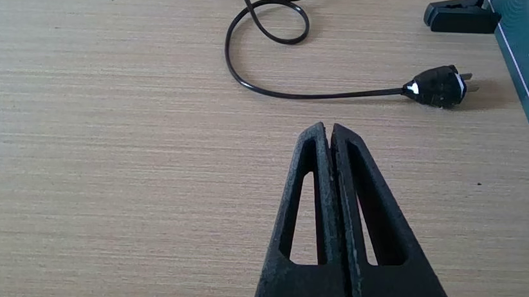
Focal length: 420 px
**What is the longest measurement of the black power plug seen at (436, 88) (cm)? Roughly is fine.**
Roughly 5 cm

**How wide must the gripper open to fit around the black power plug seen at (436, 88) (cm)? Roughly is fine.**
Roughly 3 cm

